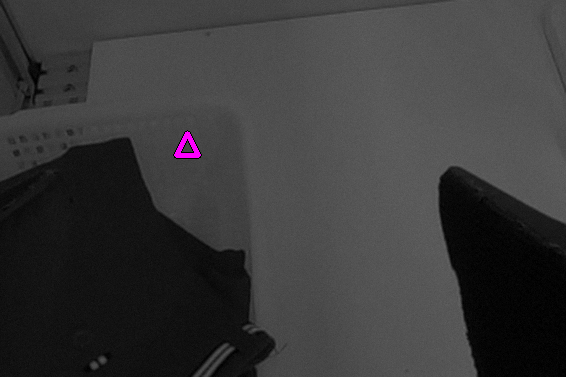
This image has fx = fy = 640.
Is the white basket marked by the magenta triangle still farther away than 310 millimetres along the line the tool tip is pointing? No
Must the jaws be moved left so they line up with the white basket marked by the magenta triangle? Yes
